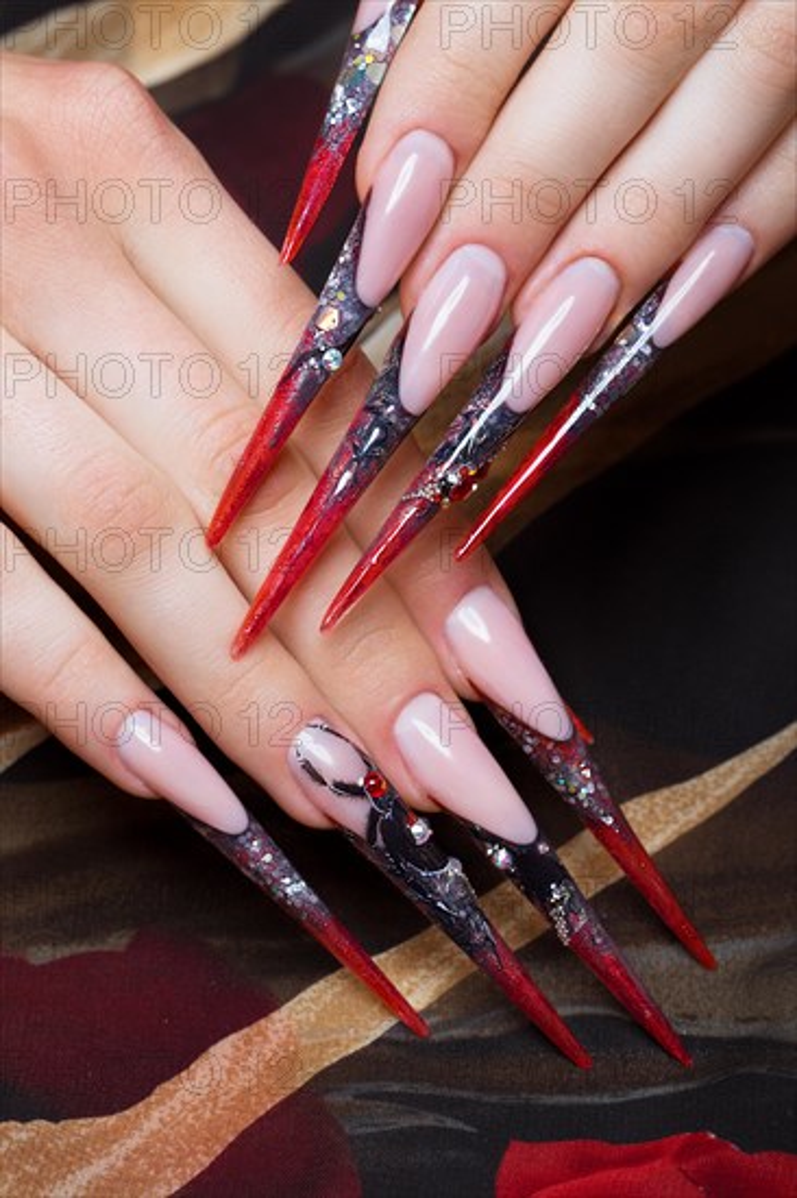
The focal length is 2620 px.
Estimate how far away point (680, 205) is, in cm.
35.5
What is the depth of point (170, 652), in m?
0.371
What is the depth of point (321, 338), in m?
0.357
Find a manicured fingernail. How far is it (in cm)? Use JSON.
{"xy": [414, 865], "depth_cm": 36.3}
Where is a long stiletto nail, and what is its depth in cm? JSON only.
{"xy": [347, 301], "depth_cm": 35.4}
